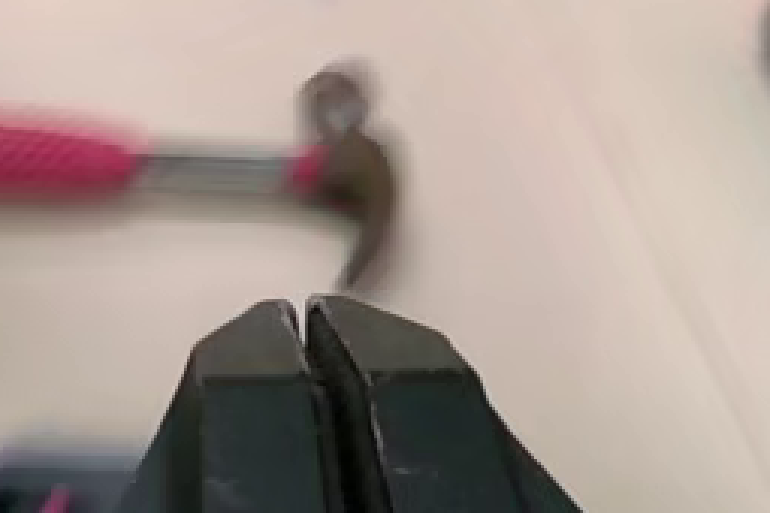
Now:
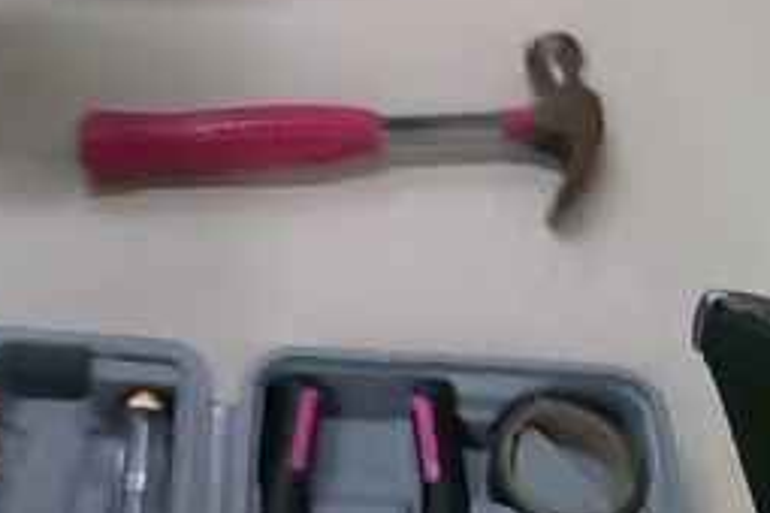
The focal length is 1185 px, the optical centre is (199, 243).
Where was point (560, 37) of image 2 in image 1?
[335, 80]
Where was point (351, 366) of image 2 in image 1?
[101, 479]
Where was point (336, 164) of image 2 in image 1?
[74, 206]
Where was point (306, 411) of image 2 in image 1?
out of view
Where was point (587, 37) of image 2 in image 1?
[364, 85]
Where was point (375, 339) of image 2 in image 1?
[129, 438]
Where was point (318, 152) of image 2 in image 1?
[53, 187]
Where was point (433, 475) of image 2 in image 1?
out of view
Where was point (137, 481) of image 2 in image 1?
out of view
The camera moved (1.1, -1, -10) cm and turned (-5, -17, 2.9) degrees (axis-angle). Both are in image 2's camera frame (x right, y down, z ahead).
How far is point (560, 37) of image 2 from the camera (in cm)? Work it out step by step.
In image 1: (335, 80)
Lens distortion: small
Without the rotation = (335, 80) rotated by (5, 17, -2.9) degrees = (709, -63)
Disparity in x = 709 - 560 = 149 px
Pixels from centre = 709 - 199 = 510 px
Depth = (focal length * move right - pixels from centre * move ahead) / disparity = (1185 * 1.1 - 510 * (-10)) / 149 = (1303.5 - (-5100)) / 149 = 6403.5 / 149 = 43.0 cm
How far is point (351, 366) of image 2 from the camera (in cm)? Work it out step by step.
In image 1: (101, 479)
Lens distortion: small
Without the rotation = (101, 479) rotated by (5, 17, -2.9) degrees = (465, 372)
Disparity in x = 465 - 351 = 114 px
Pixels from centre = 465 - 199 = 266 px
Depth = (focal length * move right - pixels from centre * move ahead) / disparity = (1185 * 1.1 - 266 * (-10)) / 114 = (1303.5 - (-2660)) / 114 = 3963.5 / 114 = 34.8 cm
